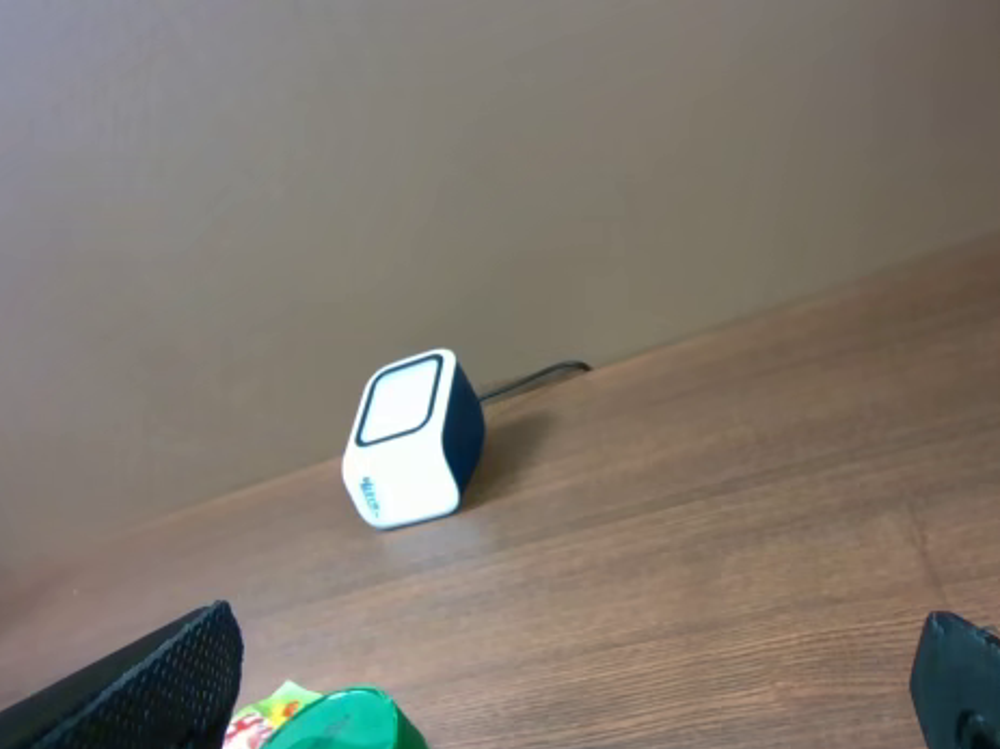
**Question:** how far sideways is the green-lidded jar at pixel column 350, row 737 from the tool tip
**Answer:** 78 mm left

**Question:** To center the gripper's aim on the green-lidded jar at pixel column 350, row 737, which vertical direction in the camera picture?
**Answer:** down

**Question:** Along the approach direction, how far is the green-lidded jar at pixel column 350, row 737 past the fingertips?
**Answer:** about 94 mm

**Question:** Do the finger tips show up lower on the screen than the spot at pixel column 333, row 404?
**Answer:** yes

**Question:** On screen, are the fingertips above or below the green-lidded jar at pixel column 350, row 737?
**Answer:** above

